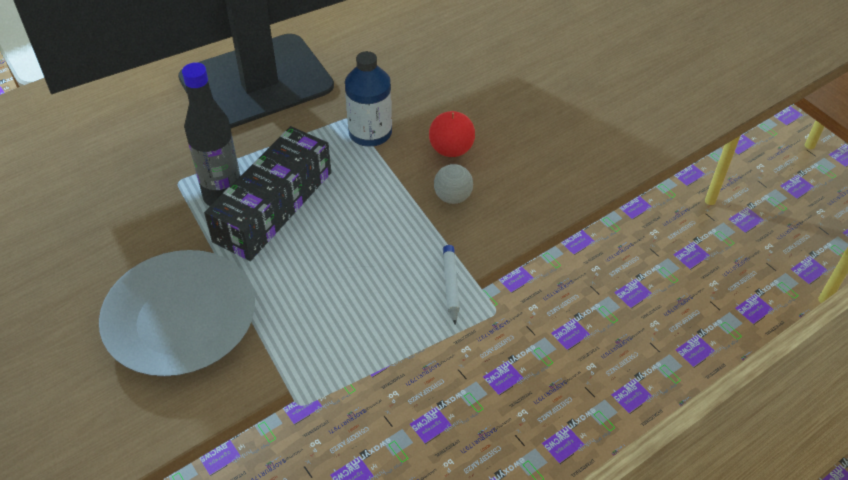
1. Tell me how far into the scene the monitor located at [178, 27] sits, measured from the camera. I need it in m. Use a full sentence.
The monitor located at [178, 27] appears at a camera distance of 1.35 meters.
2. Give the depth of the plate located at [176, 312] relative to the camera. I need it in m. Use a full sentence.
The camera sees the plate located at [176, 312] at a depth of 1.20 meters.
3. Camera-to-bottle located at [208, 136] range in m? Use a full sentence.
The distance between the lens and the bottle located at [208, 136] is 1.21 meters.
